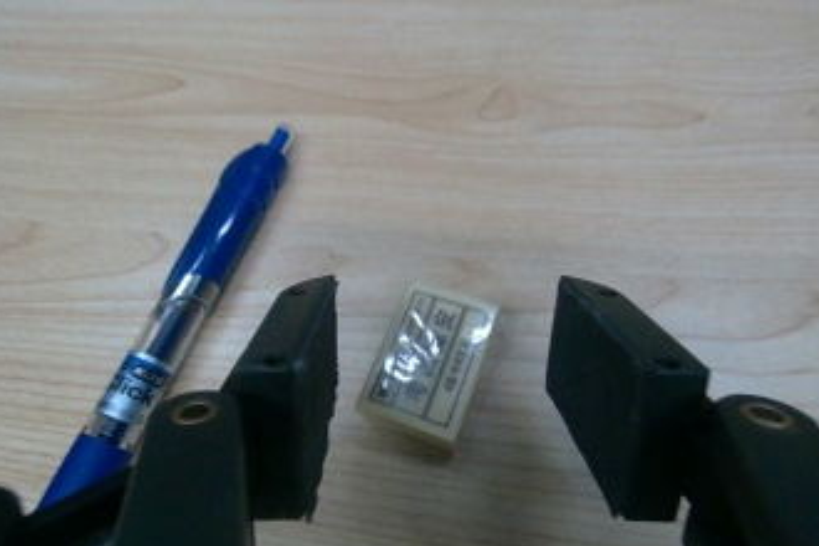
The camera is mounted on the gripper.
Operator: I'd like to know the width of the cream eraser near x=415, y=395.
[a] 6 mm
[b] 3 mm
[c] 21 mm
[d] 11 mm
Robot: c
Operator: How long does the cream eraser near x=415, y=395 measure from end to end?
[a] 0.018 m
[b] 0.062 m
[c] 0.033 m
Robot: c
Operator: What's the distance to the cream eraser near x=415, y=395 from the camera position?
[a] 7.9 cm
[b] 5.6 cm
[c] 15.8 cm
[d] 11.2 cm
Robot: d
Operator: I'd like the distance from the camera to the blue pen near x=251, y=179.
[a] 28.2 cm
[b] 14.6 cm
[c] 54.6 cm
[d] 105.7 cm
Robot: b
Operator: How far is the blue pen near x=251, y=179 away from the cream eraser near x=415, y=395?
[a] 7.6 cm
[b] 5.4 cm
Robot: a
